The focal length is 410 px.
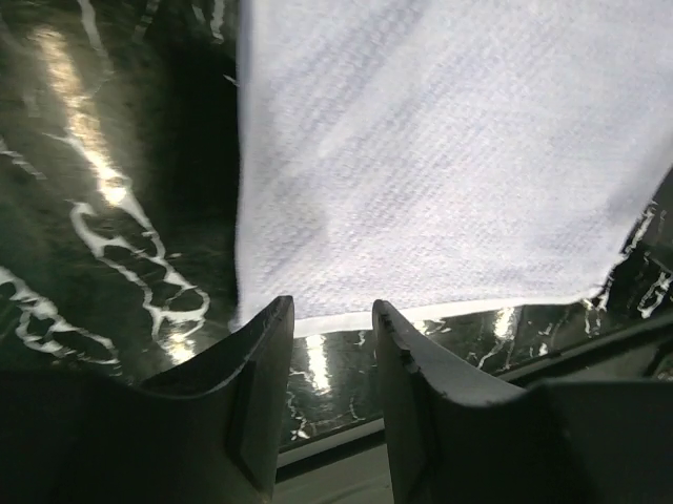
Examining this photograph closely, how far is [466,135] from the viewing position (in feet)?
0.59

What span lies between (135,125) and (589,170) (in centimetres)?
21.9

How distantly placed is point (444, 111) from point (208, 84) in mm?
93

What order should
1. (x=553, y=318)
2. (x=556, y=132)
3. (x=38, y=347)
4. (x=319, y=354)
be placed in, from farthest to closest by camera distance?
(x=553, y=318), (x=319, y=354), (x=556, y=132), (x=38, y=347)

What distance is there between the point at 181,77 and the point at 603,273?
0.28m

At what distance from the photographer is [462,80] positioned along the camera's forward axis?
6.42 inches

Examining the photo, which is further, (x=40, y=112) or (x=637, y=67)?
(x=637, y=67)

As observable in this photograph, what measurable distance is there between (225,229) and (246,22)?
3.09 inches

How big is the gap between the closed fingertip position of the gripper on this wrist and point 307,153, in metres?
0.06

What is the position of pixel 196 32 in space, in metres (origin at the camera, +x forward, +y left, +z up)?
(0.132, 0.046, 0.073)

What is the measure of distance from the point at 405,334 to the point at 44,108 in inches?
5.19

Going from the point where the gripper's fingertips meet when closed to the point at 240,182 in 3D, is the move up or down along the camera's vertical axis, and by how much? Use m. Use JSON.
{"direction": "up", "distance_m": 0.049}

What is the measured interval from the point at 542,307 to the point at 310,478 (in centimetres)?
20.8

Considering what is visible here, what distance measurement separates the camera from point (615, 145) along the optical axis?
0.700 ft

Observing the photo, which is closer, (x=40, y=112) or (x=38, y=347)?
(x=40, y=112)

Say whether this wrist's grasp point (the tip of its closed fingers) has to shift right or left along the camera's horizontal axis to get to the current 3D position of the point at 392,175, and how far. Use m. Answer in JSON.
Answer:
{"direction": "right", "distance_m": 0.026}

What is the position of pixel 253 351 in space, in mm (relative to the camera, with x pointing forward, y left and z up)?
(92, 19, -21)

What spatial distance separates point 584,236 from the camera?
248 millimetres

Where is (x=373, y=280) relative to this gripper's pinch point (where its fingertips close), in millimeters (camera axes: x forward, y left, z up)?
(55, -20, 7)

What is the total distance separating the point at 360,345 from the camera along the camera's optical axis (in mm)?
241

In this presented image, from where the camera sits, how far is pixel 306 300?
0.651 ft

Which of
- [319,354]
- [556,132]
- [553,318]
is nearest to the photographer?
[556,132]

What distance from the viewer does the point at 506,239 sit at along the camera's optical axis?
223mm

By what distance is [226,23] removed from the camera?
133 millimetres

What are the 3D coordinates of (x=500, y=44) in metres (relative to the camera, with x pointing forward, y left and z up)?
(0.160, -0.064, 0.083)

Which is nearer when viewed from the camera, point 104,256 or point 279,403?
point 279,403

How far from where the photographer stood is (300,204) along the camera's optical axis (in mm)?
172
